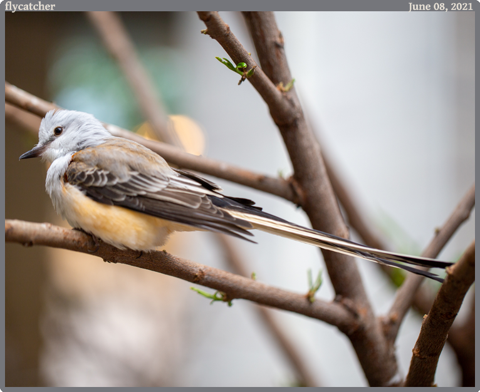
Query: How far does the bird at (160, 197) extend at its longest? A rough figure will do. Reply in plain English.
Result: I'd put the bird at (160, 197) at 0.24 m.
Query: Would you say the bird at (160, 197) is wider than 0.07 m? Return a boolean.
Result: False
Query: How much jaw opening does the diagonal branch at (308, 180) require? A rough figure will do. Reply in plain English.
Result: Roughly 0.02 m.
